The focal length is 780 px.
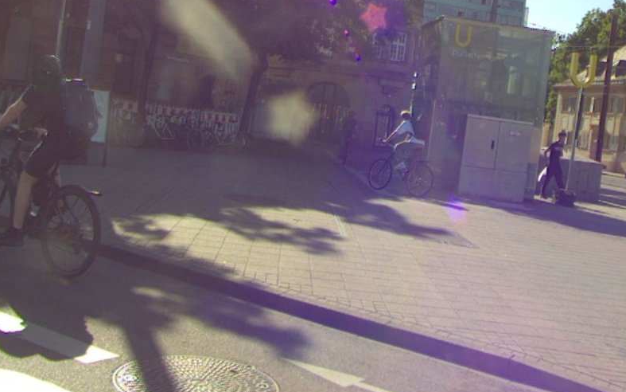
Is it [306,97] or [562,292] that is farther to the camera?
[306,97]

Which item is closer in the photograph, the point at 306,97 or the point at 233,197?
the point at 233,197

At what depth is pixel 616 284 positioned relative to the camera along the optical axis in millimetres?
8908

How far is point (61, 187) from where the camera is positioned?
6.79 m

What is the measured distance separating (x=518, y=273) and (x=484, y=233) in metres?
2.77

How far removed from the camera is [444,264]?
8629mm

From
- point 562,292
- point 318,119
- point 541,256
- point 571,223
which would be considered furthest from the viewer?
point 318,119

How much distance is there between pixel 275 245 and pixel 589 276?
377 centimetres

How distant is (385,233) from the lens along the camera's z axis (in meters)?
10.4

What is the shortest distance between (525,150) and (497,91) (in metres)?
1.80

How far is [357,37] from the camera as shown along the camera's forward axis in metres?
35.0

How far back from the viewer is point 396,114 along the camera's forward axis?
164 feet

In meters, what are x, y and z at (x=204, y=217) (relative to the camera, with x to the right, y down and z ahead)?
(-1.33, 0.24, 9.96)

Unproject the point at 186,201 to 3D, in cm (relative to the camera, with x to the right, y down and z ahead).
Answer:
(-171, 6, 1100)

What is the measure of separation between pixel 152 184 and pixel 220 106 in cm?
2289

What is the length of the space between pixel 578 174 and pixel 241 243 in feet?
60.3

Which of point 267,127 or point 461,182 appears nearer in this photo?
point 461,182

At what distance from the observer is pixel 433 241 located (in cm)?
1017

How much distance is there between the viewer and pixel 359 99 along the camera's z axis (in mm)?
49123

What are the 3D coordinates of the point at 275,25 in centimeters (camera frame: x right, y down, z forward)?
(-135, -604, 2877)

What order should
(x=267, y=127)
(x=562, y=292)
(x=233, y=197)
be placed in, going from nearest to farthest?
(x=562, y=292) < (x=233, y=197) < (x=267, y=127)

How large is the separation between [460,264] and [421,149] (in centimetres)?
699

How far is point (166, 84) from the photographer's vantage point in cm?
3633
